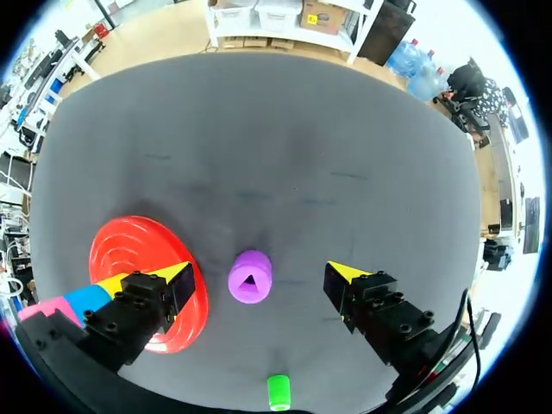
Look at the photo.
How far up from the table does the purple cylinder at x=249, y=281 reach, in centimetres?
6
